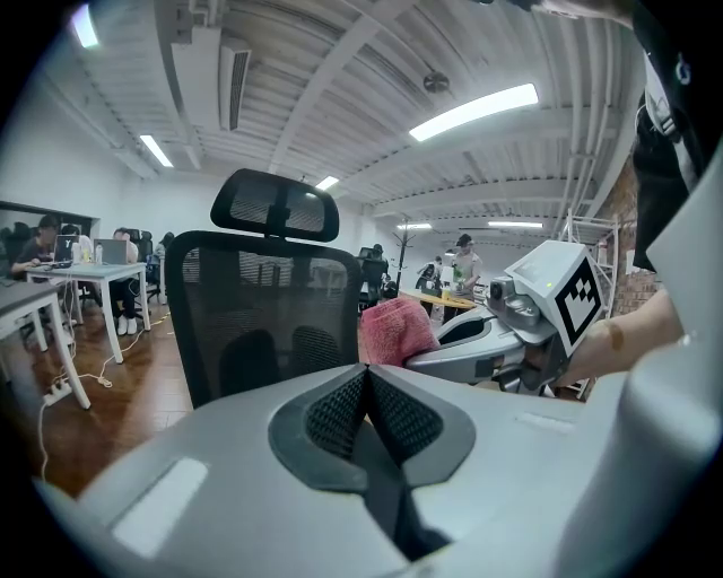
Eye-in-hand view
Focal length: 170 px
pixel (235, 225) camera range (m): 0.34
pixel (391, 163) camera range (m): 2.59
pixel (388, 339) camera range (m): 0.15
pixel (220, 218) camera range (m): 0.31
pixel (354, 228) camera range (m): 5.01
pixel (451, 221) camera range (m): 4.48
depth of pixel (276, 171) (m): 2.97
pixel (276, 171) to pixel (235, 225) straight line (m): 3.80
